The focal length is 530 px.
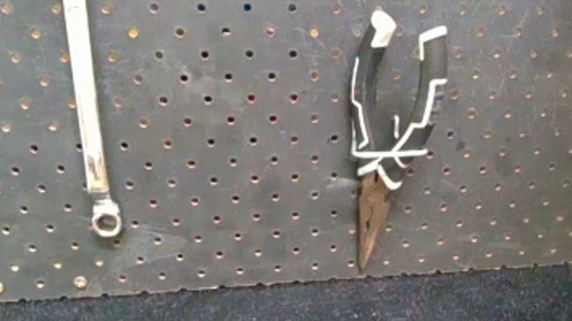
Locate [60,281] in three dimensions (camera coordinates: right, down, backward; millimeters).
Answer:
(-148, 80, -348)

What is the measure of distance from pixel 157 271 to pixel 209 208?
57 millimetres

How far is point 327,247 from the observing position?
1.173ft

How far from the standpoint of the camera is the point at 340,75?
12.82 inches

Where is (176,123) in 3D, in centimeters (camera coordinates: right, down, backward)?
(-6.5, -2.2, -32.6)

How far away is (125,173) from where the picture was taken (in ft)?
1.088

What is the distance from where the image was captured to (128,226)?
1.120 ft

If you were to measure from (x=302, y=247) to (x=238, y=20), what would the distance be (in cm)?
15.2

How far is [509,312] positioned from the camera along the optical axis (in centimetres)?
33.4

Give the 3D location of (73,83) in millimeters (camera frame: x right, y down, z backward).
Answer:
(-122, -44, -314)

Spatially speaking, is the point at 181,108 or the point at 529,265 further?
the point at 529,265

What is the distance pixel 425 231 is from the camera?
36.1 centimetres

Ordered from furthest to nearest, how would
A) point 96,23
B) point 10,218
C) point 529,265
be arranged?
point 529,265 > point 10,218 > point 96,23

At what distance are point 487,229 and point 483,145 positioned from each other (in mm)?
63

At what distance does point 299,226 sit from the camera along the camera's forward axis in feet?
1.153

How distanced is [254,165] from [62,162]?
0.116 m

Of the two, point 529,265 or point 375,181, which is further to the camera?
point 529,265

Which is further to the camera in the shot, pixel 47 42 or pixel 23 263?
pixel 23 263

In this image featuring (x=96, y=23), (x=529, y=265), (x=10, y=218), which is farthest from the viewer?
(x=529, y=265)

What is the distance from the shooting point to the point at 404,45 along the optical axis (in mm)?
324

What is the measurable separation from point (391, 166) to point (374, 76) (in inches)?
2.25

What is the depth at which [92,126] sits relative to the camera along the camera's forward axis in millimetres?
316

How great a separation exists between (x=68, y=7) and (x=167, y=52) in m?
0.055
